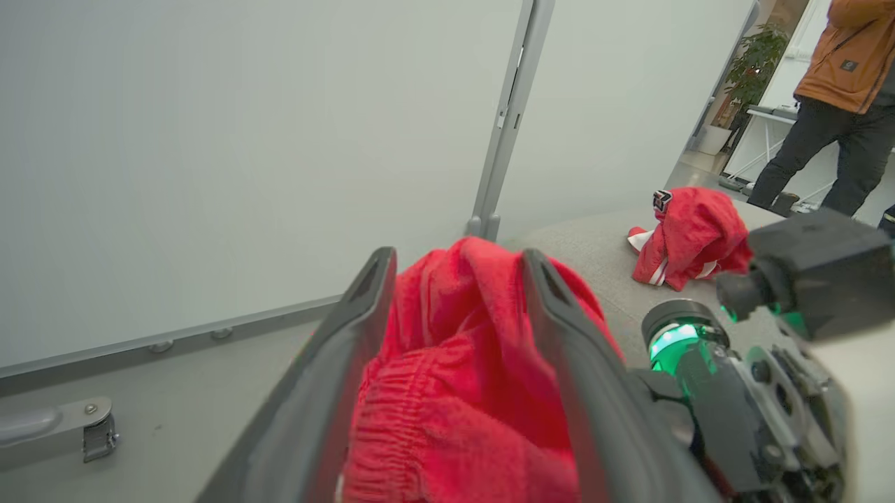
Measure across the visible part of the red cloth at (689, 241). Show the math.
Real size ≈ 13.6 cm
Edges: (682, 188), (694, 278)
Size in the image = √((694 - 682)² + (278 - 188)²) = 91 px
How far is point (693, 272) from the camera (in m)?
0.494
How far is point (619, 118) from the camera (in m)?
1.020
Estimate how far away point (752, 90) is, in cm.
327.0
